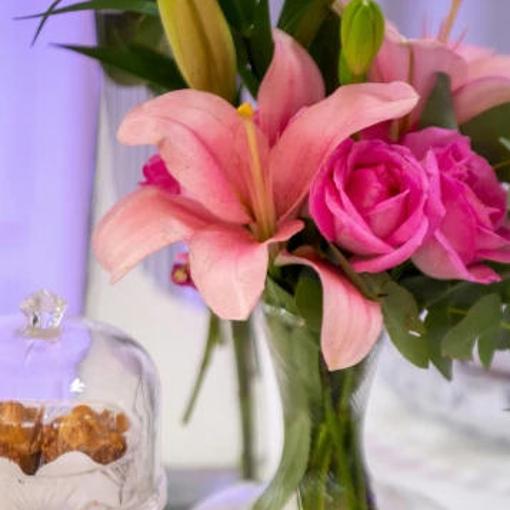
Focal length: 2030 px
How distant is the spot at pixel (x=407, y=183) from the pink lily flower at (x=247, y=187) (centimeters)?
Answer: 8.9 centimeters
Estimate the camera's range to the spot at pixel (x=137, y=300). Report lengths in centimeters.
Answer: 123.4 centimeters
Checking: how far is the spot at pixel (x=137, y=300) from the spot at pixel (x=447, y=243) (centimeters)?
Answer: 29.2 centimeters
What is the distance between the camera and the pink lily flower at (x=247, y=187) (centimeters)?
Answer: 102.7 centimeters
How far is the spot at pixel (x=87, y=362) from me, looking through this camera (centimeters)?
Answer: 112.5 centimeters
